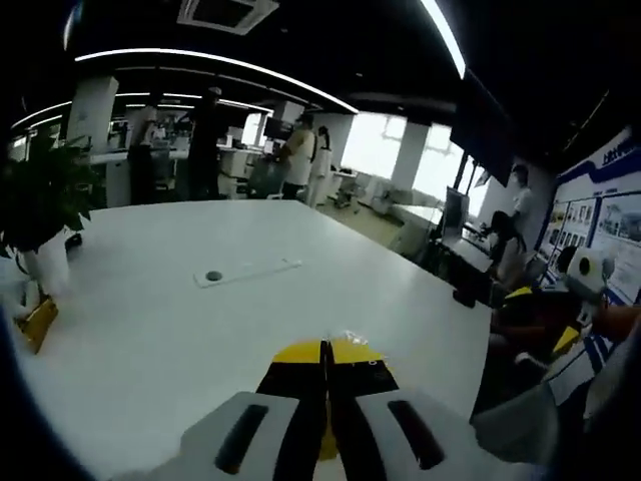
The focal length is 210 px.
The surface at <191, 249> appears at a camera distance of 52.2 cm.
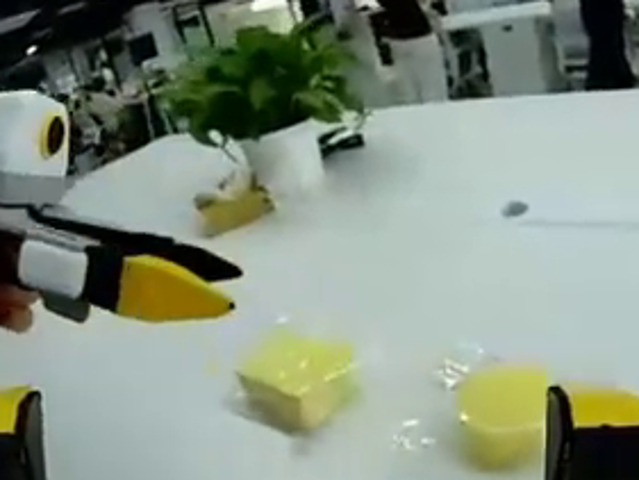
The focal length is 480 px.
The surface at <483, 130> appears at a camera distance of 94.4 cm.
